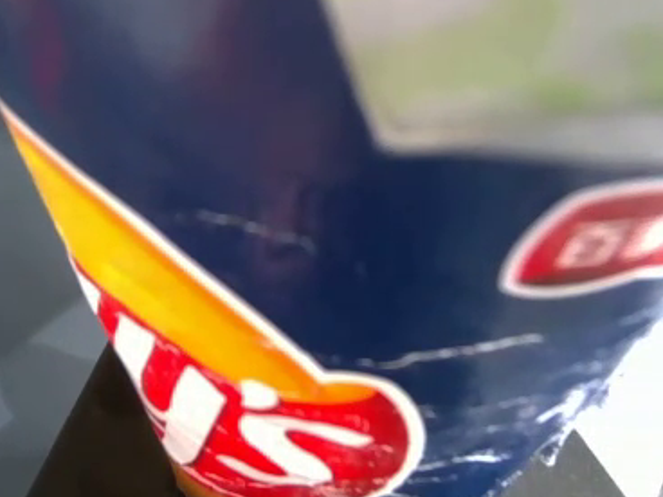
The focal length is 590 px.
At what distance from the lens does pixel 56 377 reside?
0.225m

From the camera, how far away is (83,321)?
0.245 meters

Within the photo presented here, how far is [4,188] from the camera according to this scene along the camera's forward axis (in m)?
0.283

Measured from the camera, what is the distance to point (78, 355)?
0.766ft

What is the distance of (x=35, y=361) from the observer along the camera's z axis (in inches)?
8.92

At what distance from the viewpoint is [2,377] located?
0.219 m

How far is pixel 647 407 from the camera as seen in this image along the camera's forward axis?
474 mm

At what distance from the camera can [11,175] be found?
290 mm

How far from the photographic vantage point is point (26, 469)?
7.85 inches
